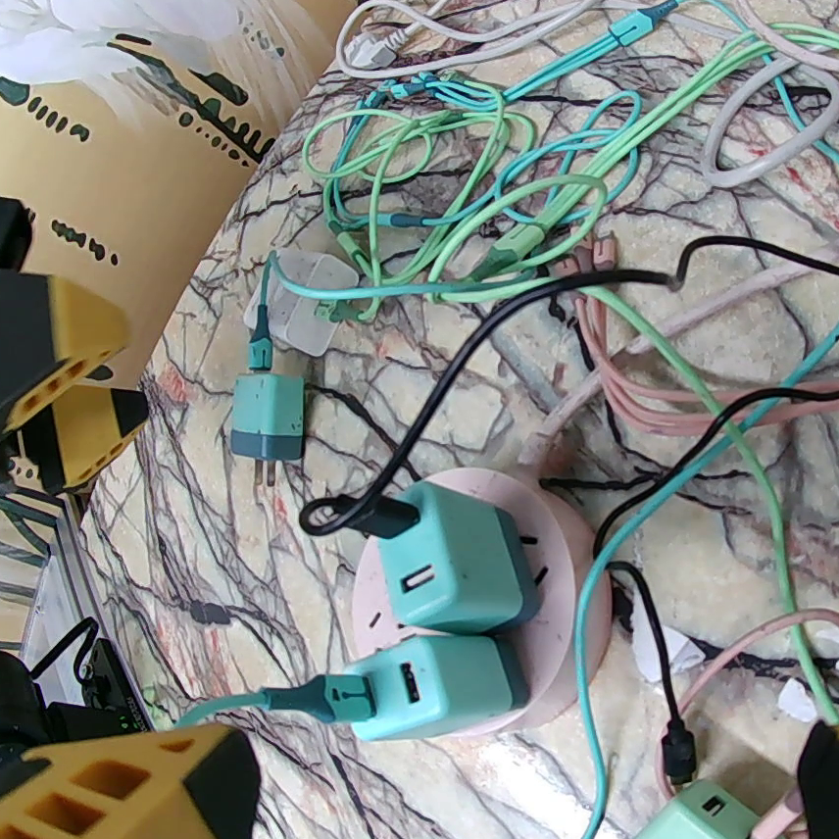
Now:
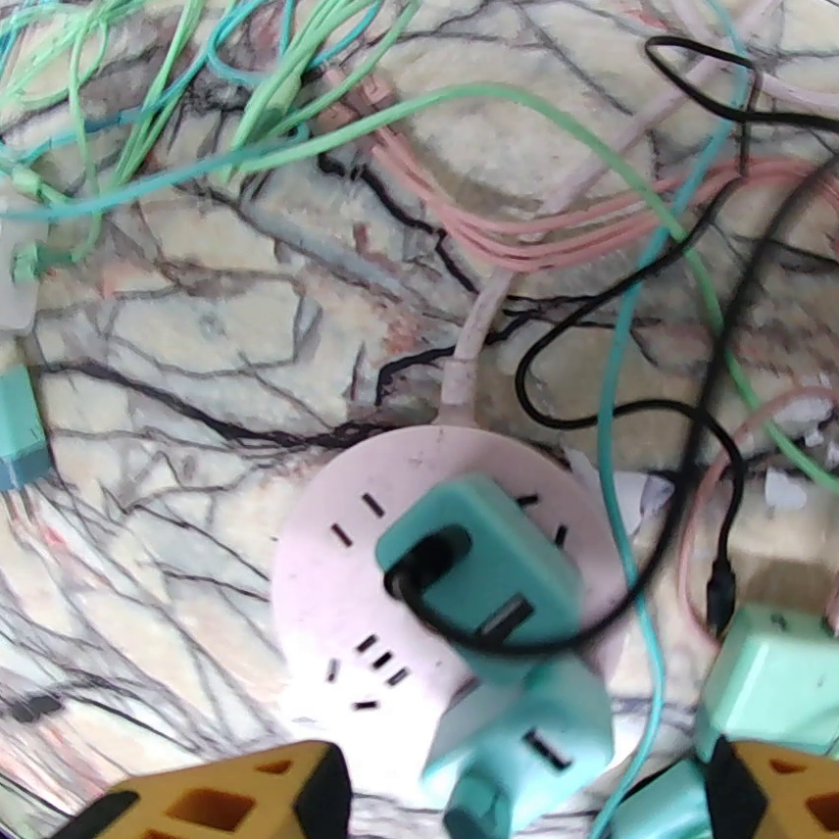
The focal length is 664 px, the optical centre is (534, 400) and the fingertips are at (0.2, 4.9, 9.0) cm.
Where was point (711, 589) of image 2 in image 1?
[664, 742]
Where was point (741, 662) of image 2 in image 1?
[659, 817]
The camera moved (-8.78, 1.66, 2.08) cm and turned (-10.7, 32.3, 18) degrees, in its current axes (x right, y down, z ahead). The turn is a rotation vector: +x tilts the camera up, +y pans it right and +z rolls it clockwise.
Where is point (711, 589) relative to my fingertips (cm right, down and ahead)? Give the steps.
In image 1: (664, 742)
Lens distortion: too large to triangulate
Depth ≈ 18.6 cm
Right of the camera ≈ 5.3 cm
Down from the camera ≈ 5.6 cm
From the fingertips = (right, down, depth) - fingertips = (5.3, 5.6, 18.6) - (0.2, 4.9, 9.0) = (5.1, 0.7, 9.6) cm
Between the fingers? no
